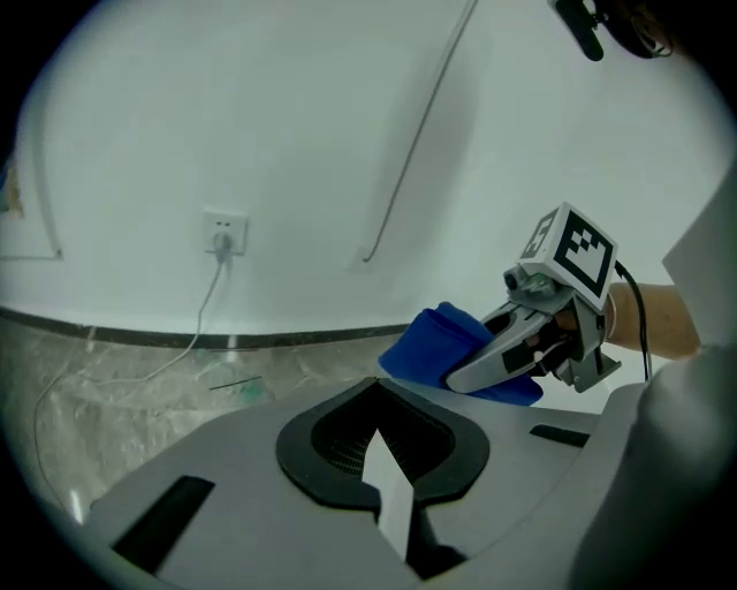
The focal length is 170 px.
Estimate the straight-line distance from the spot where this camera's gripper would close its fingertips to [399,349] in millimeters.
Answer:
61

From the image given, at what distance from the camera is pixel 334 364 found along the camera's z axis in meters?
0.63

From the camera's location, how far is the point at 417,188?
0.39 metres

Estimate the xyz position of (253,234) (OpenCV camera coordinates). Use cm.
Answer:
(-24.5, -12.2, 30.7)

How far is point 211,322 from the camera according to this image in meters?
0.38

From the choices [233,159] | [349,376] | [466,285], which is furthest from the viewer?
[466,285]

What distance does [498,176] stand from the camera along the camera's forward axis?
1.453ft

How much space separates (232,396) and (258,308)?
0.28m

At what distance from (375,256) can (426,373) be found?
39.2 centimetres

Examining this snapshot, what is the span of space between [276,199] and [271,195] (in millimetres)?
14

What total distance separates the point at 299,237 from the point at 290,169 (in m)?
0.14

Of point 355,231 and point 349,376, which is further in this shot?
point 349,376

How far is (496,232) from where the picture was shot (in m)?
0.68

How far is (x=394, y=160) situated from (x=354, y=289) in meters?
0.38

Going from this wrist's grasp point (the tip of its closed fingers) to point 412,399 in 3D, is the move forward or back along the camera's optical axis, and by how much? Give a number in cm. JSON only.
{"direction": "back", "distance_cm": 3.1}

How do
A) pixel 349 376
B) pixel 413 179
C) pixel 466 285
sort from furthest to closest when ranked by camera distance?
1. pixel 466 285
2. pixel 349 376
3. pixel 413 179

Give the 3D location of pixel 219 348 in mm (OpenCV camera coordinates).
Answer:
(-500, 180, 444)

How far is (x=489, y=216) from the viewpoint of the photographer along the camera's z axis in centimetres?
58.5

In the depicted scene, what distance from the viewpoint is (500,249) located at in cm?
67.6

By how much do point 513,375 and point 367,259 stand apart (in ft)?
1.42

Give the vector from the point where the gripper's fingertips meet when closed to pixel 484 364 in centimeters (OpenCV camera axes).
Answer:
(8.3, 0.5, 1.2)

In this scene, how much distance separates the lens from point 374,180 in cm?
33.9

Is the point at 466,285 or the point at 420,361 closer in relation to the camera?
the point at 420,361

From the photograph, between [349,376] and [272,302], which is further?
[349,376]

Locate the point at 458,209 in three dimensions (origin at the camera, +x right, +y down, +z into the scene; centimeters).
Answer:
(28.0, -27.5, 49.9)

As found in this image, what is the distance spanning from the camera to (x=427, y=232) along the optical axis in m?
0.52

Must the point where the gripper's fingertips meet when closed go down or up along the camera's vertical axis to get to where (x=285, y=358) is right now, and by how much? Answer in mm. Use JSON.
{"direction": "down", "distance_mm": 178}
